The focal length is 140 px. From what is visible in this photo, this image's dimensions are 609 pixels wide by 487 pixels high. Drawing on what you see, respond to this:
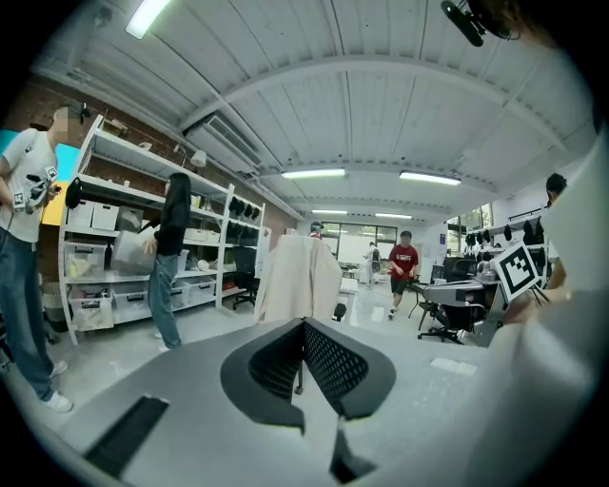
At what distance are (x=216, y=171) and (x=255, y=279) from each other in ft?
7.56

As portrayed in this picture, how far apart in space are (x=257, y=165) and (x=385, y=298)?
460.1cm

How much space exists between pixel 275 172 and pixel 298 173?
2.722 ft

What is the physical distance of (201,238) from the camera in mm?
1723

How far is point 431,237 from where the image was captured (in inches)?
178.60

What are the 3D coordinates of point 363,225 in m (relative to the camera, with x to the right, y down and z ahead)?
(2.242, -0.724, 5.171)

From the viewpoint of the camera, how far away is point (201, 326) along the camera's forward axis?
4.631 ft

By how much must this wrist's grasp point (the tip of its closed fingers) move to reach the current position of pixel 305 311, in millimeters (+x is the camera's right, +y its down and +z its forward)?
(5, 314, 641)

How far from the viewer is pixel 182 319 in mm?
1412

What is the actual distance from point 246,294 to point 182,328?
1.55 metres

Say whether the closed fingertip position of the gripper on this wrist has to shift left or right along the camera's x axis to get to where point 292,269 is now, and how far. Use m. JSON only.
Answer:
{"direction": "left", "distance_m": 0.070}

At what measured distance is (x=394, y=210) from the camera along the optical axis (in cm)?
438.3

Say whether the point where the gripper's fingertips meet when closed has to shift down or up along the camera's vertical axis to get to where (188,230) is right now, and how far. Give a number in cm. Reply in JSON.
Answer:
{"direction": "up", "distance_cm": 24.3}

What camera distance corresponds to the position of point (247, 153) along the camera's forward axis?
224.9cm

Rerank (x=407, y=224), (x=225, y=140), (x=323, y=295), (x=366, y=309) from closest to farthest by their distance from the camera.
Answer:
(x=323, y=295) → (x=225, y=140) → (x=366, y=309) → (x=407, y=224)

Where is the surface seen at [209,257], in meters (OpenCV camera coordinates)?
(-1.763, 0.231, 2.429)

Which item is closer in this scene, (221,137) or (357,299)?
(221,137)

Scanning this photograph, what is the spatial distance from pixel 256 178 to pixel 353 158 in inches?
84.97

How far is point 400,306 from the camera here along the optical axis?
9.447 ft

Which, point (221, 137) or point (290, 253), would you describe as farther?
point (221, 137)

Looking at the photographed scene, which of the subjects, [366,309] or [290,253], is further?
[366,309]

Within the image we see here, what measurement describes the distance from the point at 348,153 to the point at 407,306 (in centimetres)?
362.1

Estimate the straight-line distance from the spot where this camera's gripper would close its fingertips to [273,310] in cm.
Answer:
75.8

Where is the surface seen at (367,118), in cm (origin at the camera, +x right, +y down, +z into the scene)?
(88.7, -175.5, 150.7)

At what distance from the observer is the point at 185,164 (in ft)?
5.95

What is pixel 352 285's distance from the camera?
50.21 inches

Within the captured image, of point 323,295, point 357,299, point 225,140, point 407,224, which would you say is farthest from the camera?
point 407,224
